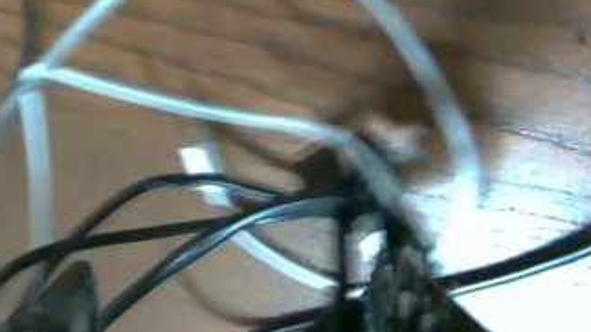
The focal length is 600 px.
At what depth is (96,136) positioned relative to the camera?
0.26 metres

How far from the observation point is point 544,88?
0.530 feet

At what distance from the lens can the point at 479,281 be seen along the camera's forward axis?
18.6 cm

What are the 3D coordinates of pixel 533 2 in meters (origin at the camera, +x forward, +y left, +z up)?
(0.157, -0.060, 0.042)

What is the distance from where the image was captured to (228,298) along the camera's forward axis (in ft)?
0.80

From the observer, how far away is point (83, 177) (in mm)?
273

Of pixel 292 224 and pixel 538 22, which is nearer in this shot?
pixel 538 22

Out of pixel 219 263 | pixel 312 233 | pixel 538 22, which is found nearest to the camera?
pixel 538 22

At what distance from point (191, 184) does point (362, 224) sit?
74mm

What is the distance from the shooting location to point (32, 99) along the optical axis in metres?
0.28

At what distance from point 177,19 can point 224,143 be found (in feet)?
0.17

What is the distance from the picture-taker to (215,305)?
24.8cm

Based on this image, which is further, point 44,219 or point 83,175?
point 44,219

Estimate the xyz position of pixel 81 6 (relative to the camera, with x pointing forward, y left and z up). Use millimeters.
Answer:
(243, 92, 69)

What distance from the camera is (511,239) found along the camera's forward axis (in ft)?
0.58

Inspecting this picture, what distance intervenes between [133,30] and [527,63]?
14.6 centimetres

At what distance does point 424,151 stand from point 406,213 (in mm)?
21

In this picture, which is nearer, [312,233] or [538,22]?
[538,22]

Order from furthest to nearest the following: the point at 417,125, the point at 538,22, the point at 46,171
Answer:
the point at 46,171, the point at 417,125, the point at 538,22

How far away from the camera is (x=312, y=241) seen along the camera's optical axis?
8.34 inches

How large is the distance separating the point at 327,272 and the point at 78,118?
0.441 ft

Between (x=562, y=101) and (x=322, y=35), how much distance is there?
7.1 cm

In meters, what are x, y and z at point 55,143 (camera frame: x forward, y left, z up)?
(0.278, 0.116, 0.010)
